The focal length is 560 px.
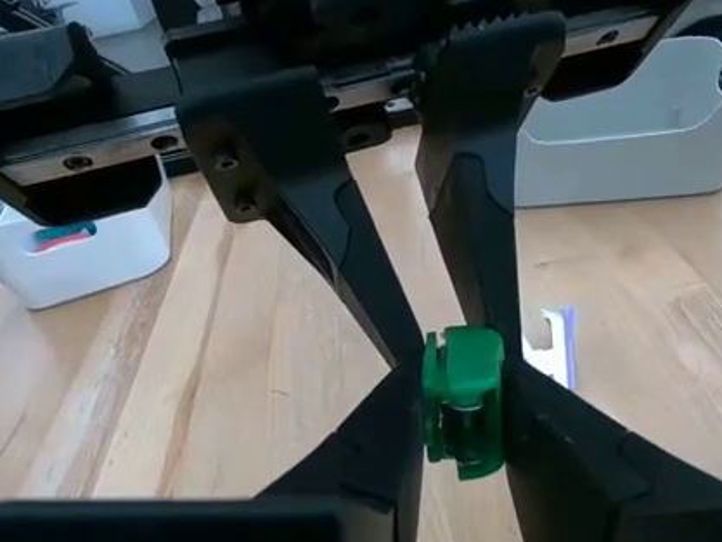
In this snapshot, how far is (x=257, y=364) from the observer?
1.200ft

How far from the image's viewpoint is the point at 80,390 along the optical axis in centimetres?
38.5

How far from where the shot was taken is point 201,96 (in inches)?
4.47

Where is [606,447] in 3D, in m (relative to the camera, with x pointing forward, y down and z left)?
(0.066, 0.022, -0.030)

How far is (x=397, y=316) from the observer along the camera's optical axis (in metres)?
0.120

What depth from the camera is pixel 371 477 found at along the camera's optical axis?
62mm

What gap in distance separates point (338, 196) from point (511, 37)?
0.050m

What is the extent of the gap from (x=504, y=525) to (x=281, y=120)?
0.672ft

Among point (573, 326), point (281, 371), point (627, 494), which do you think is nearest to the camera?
point (627, 494)

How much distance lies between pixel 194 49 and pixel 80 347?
0.364 m

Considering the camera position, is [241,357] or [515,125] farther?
[241,357]

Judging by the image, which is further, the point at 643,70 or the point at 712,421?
the point at 643,70

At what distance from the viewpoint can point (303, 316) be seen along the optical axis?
39.7cm

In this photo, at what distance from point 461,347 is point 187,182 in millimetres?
585

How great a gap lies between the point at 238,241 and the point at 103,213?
35.3 centimetres

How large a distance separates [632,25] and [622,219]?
29.0cm

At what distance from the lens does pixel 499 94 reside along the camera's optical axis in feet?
0.405

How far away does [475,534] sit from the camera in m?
0.240

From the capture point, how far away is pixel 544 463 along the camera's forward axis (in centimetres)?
7.5

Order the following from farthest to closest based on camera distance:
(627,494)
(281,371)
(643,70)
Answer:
(643,70) > (281,371) > (627,494)

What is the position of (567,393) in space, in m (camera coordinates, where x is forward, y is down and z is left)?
(0.085, 0.019, -0.032)

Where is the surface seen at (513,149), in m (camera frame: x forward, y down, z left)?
(0.126, -0.028, -0.035)
